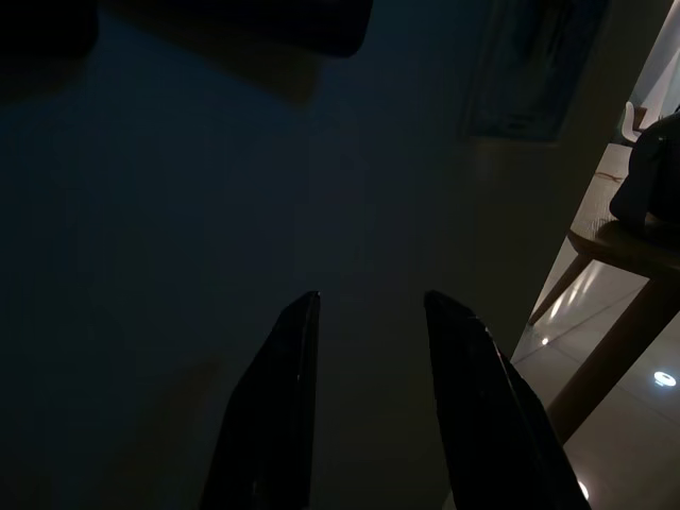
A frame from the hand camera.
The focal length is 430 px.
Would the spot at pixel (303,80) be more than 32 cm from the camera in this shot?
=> No
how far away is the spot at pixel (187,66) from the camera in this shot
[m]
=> 0.129 m
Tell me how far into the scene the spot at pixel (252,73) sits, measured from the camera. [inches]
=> 5.6 in
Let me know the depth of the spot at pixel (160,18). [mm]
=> 117 mm
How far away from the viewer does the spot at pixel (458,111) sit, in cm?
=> 21.7 cm
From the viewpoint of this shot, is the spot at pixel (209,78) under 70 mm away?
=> No
